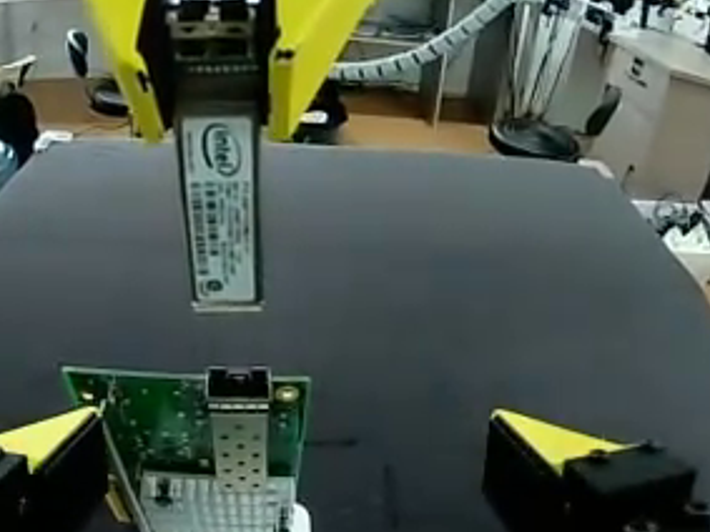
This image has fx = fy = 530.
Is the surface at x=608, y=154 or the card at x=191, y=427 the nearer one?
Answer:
The card at x=191, y=427
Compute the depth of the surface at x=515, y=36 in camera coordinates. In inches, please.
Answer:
92.3 in
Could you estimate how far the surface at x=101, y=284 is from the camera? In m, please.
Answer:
0.360 m
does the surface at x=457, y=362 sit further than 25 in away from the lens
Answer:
No
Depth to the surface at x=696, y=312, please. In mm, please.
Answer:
415 mm
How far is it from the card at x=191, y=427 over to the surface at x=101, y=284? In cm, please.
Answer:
26.6 cm
